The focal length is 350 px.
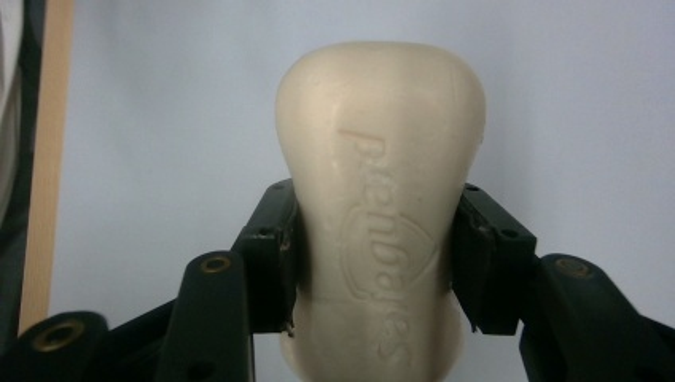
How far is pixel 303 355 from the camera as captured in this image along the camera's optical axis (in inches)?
3.32

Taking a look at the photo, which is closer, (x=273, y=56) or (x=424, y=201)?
(x=424, y=201)

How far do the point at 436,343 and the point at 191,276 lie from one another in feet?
0.187

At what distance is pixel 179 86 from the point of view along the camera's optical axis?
237mm

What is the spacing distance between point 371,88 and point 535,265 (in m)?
0.049

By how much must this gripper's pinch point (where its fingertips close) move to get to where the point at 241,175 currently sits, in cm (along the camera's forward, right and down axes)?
(12.4, -7.4, -1.7)

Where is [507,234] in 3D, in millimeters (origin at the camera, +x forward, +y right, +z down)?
(73, 36, 9)

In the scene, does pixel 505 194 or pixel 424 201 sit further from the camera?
pixel 505 194

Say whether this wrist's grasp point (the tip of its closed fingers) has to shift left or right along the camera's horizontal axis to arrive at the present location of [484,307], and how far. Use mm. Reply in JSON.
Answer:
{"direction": "right", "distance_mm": 23}

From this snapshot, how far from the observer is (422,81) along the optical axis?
0.064 metres

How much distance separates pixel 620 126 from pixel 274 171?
0.843 ft

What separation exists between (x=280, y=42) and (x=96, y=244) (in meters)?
0.186

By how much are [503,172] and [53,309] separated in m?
0.320

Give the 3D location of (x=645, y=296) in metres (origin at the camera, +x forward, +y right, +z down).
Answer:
(0.251, 0.225, 0.078)

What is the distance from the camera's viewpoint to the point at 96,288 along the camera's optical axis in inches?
8.96

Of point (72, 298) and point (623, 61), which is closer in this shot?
point (72, 298)

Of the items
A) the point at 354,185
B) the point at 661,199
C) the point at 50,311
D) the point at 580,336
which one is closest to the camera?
the point at 580,336

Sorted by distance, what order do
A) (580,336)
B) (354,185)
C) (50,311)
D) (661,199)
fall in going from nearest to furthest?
(580,336) < (354,185) < (50,311) < (661,199)

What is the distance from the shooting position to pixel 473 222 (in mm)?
79

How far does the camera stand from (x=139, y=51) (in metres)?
0.236

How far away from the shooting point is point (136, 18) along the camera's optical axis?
237mm

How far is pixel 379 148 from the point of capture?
0.222ft

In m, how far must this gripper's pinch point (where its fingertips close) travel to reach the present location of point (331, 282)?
0.037

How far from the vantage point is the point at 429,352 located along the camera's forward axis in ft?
0.260

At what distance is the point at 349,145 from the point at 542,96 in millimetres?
245

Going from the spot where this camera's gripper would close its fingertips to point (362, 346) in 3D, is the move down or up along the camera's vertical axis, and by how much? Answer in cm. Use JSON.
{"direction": "down", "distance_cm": 2.9}

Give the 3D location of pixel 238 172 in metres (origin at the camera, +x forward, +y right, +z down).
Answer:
(0.237, -0.068, -0.012)
